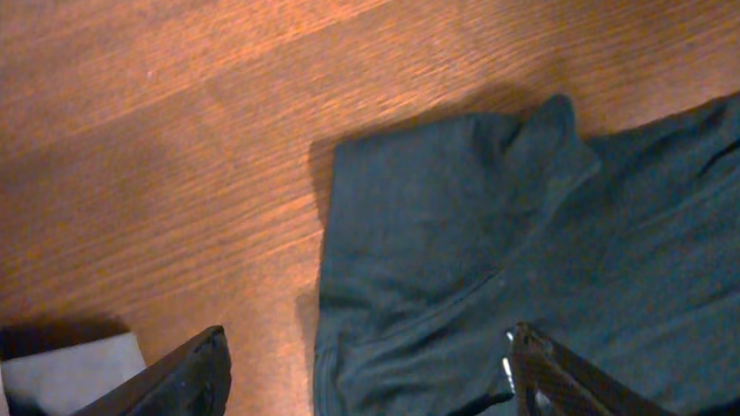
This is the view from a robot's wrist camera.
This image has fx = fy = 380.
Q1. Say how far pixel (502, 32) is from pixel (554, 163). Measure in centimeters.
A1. 8.3

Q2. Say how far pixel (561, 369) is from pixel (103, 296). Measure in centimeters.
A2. 23.5

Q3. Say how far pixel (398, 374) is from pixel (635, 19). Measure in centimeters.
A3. 25.8

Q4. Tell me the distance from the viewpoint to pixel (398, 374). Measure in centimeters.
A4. 22.6

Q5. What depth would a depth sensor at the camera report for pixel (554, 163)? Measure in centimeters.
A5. 22.9

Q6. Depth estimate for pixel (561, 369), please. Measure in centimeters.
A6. 7.1

